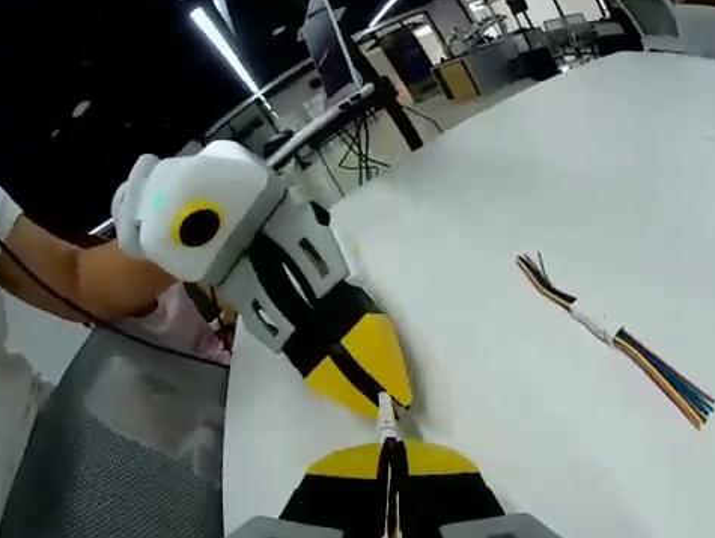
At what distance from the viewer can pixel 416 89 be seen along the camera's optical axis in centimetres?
492.0

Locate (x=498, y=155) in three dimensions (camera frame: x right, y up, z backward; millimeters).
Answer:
(173, 147, -356)

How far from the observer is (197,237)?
0.471ft

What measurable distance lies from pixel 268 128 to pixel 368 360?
6196mm

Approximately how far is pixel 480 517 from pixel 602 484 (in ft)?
0.252

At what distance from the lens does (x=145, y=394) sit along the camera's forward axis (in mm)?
242

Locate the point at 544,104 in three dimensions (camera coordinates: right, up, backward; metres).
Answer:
(0.311, 0.297, -0.429)

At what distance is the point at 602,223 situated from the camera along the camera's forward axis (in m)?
0.176

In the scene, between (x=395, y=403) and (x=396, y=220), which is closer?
(x=395, y=403)

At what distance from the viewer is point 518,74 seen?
3.671 metres

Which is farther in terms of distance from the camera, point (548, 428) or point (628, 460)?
point (548, 428)

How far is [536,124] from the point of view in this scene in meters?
0.378

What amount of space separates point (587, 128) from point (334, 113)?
39.2cm

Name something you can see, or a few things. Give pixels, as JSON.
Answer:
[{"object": "spare multicoloured cable", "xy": [616, 339]}]

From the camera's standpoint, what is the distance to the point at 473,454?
0.124 m

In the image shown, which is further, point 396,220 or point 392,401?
point 396,220

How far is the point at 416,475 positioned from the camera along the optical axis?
78 mm

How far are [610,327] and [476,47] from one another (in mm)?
5227
